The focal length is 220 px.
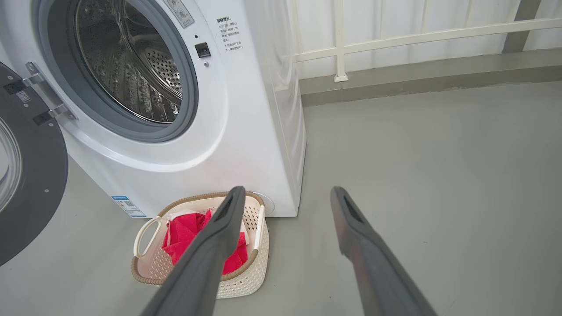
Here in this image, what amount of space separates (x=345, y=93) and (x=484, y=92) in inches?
20.33

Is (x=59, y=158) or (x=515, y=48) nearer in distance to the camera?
(x=59, y=158)

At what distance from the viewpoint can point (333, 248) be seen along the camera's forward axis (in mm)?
484

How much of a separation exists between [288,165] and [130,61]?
0.57 metres

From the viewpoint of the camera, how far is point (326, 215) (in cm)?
55.6

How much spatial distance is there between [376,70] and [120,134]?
1.06m

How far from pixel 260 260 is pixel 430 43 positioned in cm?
115.2

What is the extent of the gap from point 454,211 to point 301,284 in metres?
0.38

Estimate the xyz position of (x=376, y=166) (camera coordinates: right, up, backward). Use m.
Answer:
(0.288, -0.028, -0.645)

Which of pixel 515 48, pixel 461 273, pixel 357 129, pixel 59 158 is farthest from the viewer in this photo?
pixel 515 48

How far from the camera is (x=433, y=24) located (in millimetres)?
893

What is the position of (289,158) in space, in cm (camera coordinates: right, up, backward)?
(2.1, -0.2, -50.5)

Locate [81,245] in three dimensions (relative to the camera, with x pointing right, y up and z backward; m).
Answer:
(-0.649, -0.287, -0.679)

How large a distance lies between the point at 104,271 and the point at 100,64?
0.56 meters

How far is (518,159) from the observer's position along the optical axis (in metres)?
0.54

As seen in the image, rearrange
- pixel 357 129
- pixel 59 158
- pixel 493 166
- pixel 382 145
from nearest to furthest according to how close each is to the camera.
pixel 59 158
pixel 493 166
pixel 382 145
pixel 357 129

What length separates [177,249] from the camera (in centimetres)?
42.3

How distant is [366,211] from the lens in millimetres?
538

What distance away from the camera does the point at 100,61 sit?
0.54m

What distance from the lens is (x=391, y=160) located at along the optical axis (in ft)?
2.13

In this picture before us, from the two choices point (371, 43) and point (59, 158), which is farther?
point (371, 43)

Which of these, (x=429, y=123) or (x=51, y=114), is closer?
(x=51, y=114)

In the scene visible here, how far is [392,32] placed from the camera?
0.93m
